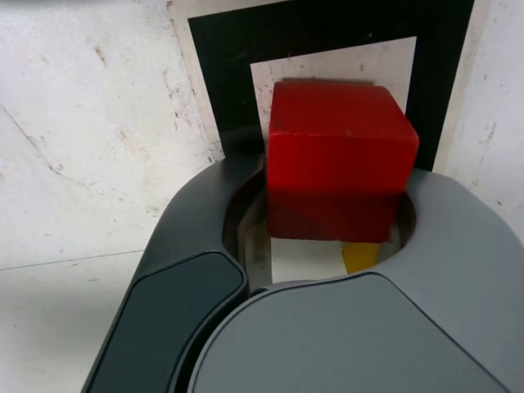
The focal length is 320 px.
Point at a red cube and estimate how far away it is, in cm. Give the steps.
Position in the image: (341, 156)
Edge pixels: (267, 156), (413, 164)
Span in pixels = sqrt((413 - 267)^2 + (164 - 156)^2) = 146 px
Physical span: about 4.1 cm
Distance = focal length * physical span / span in pixels = 320 * 4.1 / 146 = 9.0 cm
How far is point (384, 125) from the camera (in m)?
0.090
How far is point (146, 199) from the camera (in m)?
0.157
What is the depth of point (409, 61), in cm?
11.9
